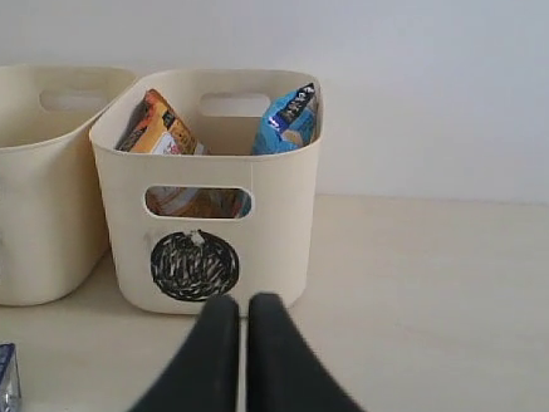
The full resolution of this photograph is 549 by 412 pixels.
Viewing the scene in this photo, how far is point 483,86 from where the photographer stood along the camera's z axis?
0.626m

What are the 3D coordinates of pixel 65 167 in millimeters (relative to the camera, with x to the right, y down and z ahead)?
(-159, -29, 467)

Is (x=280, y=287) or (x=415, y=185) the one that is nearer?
(x=280, y=287)

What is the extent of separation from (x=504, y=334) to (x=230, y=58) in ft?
1.215

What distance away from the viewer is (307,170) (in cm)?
44.5

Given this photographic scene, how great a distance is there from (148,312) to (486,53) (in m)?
0.403

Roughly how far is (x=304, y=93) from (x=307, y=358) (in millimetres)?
479

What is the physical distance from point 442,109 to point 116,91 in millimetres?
341

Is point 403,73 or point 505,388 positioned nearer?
point 505,388

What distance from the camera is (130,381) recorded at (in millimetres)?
430

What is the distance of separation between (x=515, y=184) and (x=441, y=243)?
0.431ft

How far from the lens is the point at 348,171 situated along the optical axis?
0.689m

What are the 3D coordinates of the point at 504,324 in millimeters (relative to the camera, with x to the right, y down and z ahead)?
(175, 90, 491)

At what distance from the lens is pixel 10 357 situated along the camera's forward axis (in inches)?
15.19

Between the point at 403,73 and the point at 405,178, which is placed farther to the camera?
the point at 405,178

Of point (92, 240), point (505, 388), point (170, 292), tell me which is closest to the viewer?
point (505, 388)

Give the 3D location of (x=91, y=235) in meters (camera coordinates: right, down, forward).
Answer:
(-0.156, 0.025, 0.525)

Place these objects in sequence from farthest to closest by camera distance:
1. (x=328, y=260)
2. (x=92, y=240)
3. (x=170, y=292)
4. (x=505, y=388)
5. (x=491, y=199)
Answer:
1. (x=491, y=199)
2. (x=328, y=260)
3. (x=92, y=240)
4. (x=170, y=292)
5. (x=505, y=388)

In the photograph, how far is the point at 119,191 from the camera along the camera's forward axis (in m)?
0.442

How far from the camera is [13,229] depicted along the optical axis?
1.524 feet

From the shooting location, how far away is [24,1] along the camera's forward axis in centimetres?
64.1

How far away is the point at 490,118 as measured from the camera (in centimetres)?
64.2

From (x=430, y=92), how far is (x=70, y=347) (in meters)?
0.418
